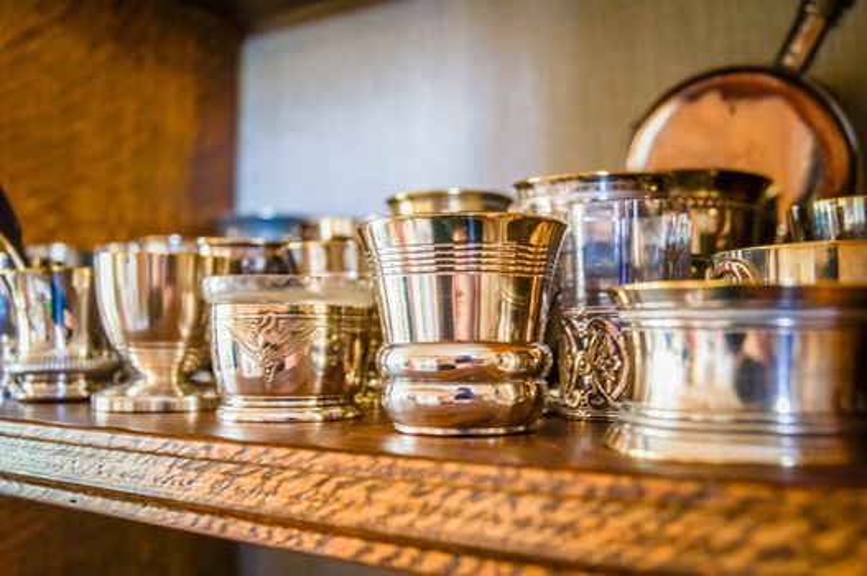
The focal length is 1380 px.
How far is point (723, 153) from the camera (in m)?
0.714
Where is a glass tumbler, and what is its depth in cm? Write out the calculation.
Location: (591, 301)
Opposite edges: (573, 417), (644, 198)
Apparent span = √((644 − 573)² + (417 − 198)²) = 230 px
Real span ≈ 9.4 cm
Depth = focal length × real span / apparent span = 1380 × 9.4 / 230 = 56.4 cm
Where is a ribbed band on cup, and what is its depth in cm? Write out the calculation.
Location: (463, 259)
Opposite edges: (369, 259), (555, 259)
Apparent span = 555 − 369 = 186 px
Real span ≈ 6.9 cm
Depth = focal length × real span / apparent span = 1380 × 6.9 / 186 = 51.2 cm
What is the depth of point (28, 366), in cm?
68.4
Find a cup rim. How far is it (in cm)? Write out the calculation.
Location: (461, 218)
Opposite edges: (359, 226), (560, 219)
Apparent span = √((560 − 359)² + (226 − 219)²) = 201 px
Real span ≈ 7.4 cm
Depth = focal length × real span / apparent span = 1380 × 7.4 / 201 = 50.8 cm
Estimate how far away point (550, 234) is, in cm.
52.7
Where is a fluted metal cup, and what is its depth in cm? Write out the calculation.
Location: (463, 318)
Opposite edges: (463, 213), (463, 435)
Apparent span = 435 − 213 = 222 px
Real span ≈ 8.3 cm
Depth = focal length × real span / apparent span = 1380 × 8.3 / 222 = 51.6 cm
